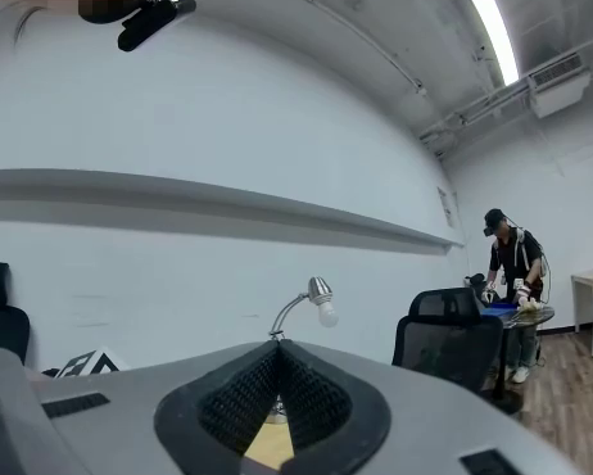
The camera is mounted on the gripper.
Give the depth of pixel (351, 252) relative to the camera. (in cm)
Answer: It's 124.2 cm away.
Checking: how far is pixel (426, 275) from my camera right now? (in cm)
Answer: Close to 185.7 cm.
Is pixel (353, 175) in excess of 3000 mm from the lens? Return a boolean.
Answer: false
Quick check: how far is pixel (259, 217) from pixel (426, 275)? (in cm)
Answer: About 188.4 cm apart.
